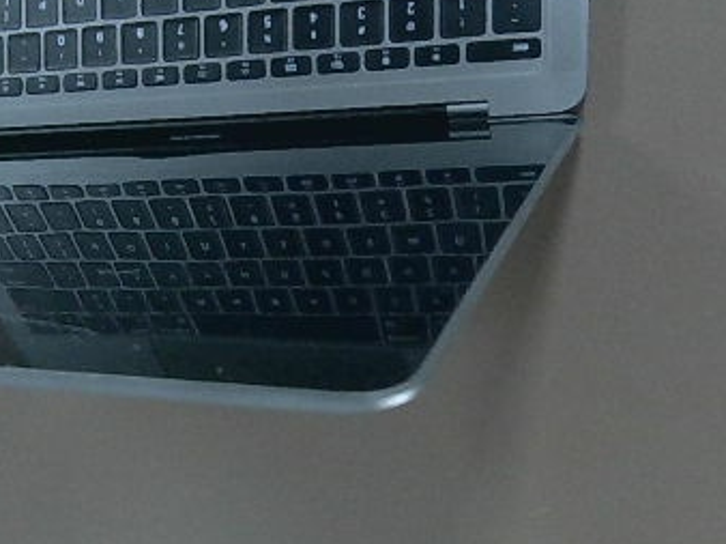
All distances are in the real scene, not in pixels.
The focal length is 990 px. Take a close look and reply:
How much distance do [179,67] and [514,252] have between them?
0.493ft

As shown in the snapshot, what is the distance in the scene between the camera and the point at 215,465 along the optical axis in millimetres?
395

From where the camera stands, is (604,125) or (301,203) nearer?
(301,203)

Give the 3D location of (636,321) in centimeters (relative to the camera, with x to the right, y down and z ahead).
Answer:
(9.3, 1.7, 33.6)

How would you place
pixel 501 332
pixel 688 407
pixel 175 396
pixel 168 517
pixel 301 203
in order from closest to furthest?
1. pixel 175 396
2. pixel 301 203
3. pixel 688 407
4. pixel 501 332
5. pixel 168 517

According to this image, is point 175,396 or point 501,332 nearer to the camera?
point 175,396

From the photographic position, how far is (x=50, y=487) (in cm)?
42.4

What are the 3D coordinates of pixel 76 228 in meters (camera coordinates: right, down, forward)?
(-0.081, -0.012, 0.282)

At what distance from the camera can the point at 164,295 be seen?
21.7cm

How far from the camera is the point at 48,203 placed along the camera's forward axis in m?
0.317

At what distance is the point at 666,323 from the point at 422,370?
19.1 centimetres

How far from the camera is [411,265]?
217 mm

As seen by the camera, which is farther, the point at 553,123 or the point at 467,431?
the point at 467,431

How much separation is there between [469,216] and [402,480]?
5.88 inches

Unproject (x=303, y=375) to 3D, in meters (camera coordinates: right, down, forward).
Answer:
(-0.010, 0.018, 0.169)

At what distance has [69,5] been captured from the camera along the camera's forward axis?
40.7cm

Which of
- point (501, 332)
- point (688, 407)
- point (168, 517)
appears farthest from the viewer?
point (168, 517)

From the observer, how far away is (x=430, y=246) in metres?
0.230

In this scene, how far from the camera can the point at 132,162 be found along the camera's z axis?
0.370m

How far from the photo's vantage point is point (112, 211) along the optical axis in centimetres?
29.7

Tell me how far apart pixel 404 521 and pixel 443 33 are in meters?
0.177

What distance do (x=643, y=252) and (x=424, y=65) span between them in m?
0.100

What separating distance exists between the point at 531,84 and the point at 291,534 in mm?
191
